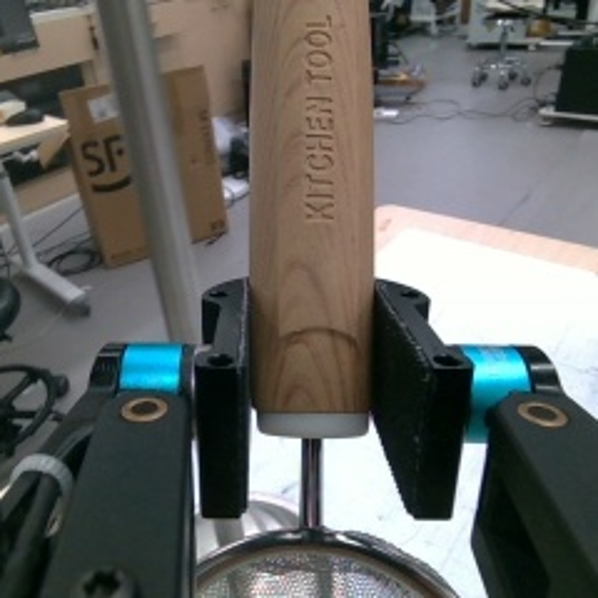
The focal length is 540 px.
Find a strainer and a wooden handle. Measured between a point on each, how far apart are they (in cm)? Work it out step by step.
Strainer: at (312, 561), depth ≈ 9.2 cm
Wooden handle: at (312, 88), depth ≈ 10.3 cm
Gap across the image ≈ 8.5 cm
Depth gap = 10.3 - 9.2 = 1.1 cm
Total distance = sqrt(gap across the image^2 + depth gap^2) = sqrt(8.5^2 + 1.1^2) = 8.6 cm
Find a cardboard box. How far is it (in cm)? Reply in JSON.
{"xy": [100, 168], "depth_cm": 190.6}
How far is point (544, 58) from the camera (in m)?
4.384
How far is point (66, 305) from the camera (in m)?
1.907
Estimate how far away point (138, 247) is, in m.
2.129
